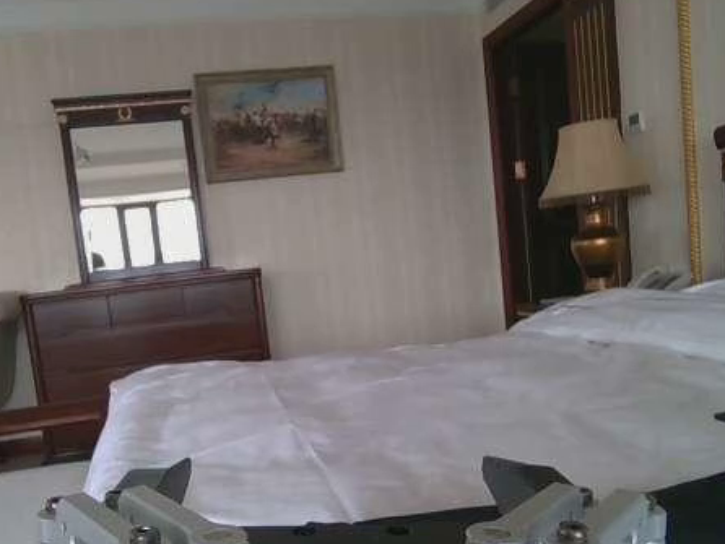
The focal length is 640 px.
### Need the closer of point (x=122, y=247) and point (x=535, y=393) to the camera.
Point (x=535, y=393)

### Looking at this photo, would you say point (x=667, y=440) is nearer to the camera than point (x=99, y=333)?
Yes

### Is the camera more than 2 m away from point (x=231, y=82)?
Yes

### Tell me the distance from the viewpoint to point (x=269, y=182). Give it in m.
Approx. 3.73 m

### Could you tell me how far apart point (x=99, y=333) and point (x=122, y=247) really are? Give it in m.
Approx. 0.63 m

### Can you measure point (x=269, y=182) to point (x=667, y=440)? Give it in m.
Approx. 3.14 m

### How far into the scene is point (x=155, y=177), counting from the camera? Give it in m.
Approx. 3.51 m

